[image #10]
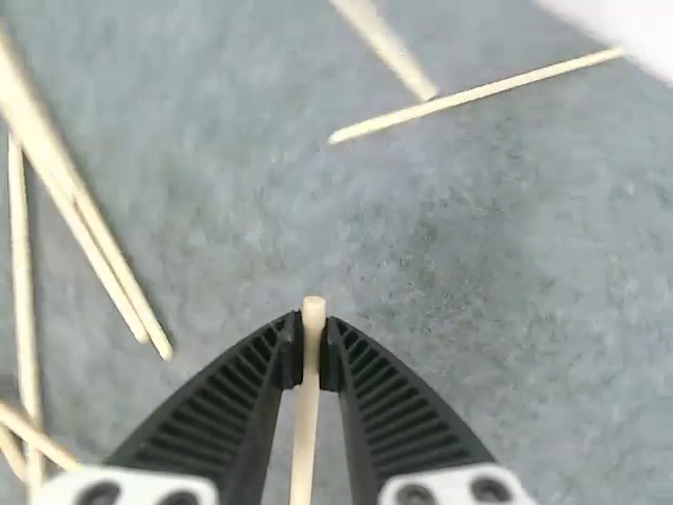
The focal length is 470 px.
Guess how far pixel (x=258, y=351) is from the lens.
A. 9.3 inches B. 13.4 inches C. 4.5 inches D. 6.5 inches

C

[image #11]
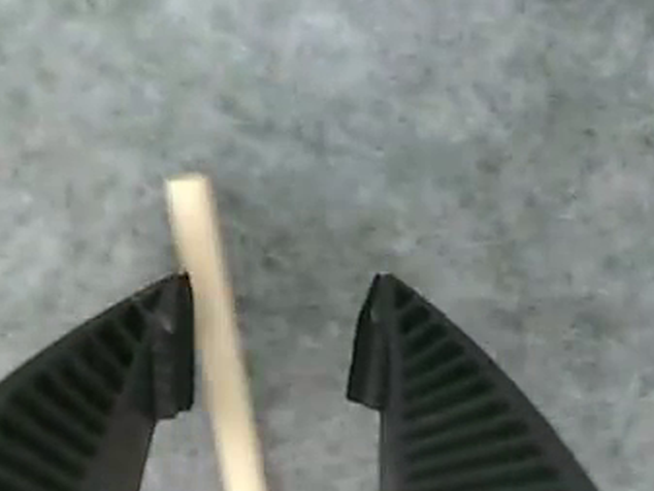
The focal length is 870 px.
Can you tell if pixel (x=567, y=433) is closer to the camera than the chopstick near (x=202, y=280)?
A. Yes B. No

B

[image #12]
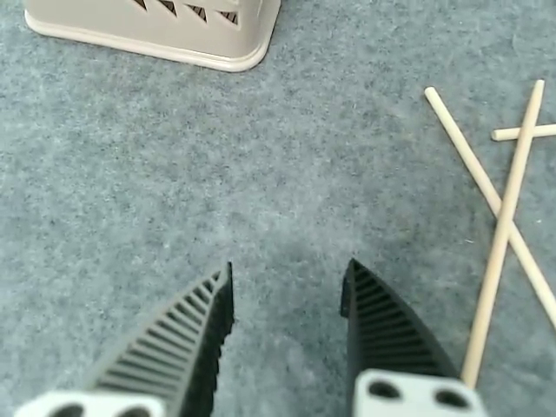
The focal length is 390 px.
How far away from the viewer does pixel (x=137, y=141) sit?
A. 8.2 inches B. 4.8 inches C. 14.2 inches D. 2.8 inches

A

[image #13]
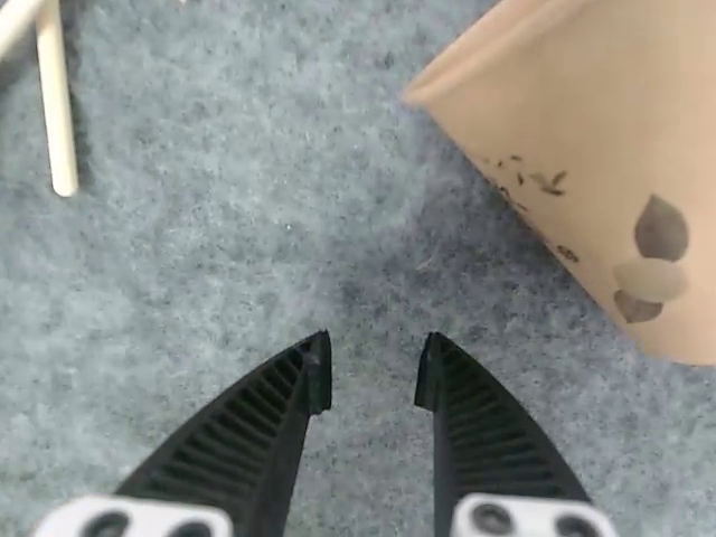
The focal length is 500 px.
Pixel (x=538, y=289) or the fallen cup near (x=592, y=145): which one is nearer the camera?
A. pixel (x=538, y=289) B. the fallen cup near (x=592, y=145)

B

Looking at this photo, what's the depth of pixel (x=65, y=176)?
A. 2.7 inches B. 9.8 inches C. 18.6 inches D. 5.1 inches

D

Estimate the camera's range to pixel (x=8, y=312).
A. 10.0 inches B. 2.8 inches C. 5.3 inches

C

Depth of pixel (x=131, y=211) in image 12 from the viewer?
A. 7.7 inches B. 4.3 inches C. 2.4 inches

A

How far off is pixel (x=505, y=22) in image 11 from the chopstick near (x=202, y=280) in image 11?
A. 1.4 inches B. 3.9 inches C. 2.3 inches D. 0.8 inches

C

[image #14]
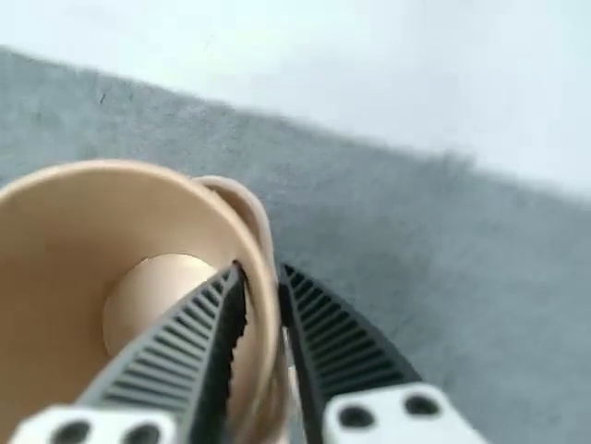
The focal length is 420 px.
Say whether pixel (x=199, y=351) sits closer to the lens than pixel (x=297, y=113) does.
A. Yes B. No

A

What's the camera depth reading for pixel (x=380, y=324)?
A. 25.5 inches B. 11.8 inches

B

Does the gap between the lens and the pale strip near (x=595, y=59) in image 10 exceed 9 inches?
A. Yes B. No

A

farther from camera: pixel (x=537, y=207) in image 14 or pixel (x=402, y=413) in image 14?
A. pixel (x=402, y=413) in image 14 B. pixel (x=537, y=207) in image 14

B

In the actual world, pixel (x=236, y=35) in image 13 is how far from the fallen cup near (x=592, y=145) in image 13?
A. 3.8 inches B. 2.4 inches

A

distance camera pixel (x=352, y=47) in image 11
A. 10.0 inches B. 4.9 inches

B

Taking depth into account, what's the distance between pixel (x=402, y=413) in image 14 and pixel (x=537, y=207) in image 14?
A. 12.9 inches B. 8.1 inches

A

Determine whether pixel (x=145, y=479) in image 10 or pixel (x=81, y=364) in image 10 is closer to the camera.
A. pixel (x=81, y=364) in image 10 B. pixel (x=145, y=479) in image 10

B

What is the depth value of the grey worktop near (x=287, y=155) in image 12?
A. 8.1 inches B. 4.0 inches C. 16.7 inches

A

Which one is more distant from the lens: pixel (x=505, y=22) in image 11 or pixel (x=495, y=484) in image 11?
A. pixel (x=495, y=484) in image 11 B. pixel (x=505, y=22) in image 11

B

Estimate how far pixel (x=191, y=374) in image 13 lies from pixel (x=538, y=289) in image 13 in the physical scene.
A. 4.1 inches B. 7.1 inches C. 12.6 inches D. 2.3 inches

A

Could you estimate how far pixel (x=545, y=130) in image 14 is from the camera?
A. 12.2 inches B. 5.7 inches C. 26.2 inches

A

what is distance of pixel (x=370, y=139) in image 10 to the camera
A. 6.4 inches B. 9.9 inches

B

